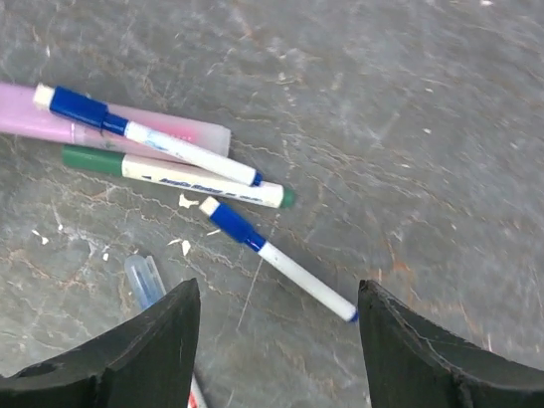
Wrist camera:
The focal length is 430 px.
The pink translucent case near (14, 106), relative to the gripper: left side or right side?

Hmm, left.

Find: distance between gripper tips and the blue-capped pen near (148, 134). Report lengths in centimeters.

11.2 centimeters away.

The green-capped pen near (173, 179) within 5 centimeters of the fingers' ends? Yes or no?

No.

